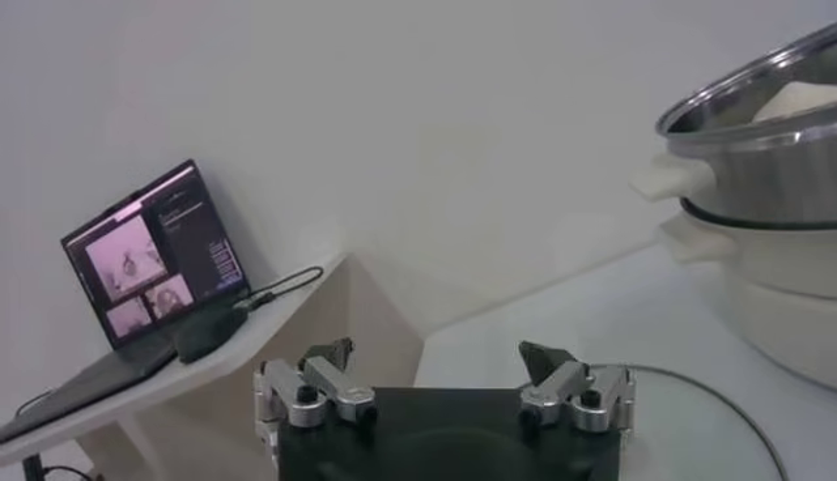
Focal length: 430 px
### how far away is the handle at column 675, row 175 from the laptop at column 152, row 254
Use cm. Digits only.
81.4

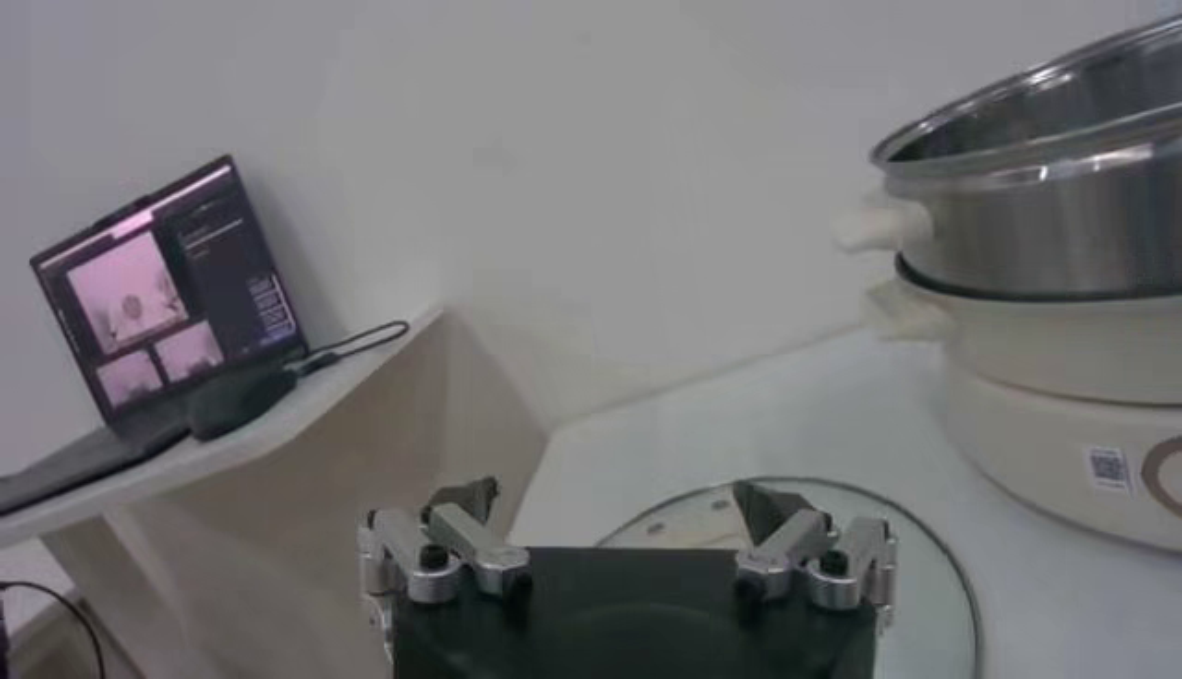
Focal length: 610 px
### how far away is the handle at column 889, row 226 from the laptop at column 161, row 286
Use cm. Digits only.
82.3

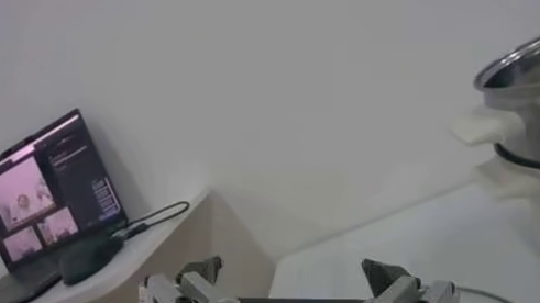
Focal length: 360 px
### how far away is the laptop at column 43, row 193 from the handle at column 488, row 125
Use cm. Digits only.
81.4

